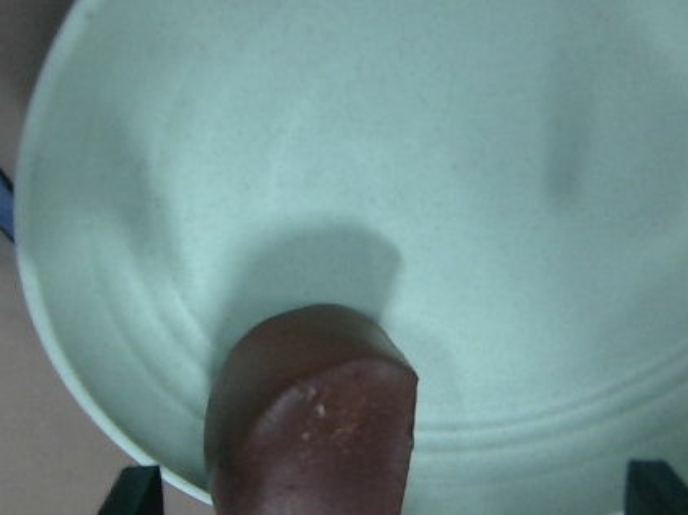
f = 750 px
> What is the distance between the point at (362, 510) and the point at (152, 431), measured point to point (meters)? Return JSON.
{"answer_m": 0.053}
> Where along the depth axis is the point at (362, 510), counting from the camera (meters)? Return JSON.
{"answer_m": 0.166}
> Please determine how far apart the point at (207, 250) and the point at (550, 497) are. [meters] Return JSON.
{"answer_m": 0.122}
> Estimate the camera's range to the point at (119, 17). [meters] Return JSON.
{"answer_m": 0.118}
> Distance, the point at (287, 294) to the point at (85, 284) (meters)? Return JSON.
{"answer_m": 0.048}
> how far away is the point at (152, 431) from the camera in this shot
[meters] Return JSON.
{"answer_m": 0.180}
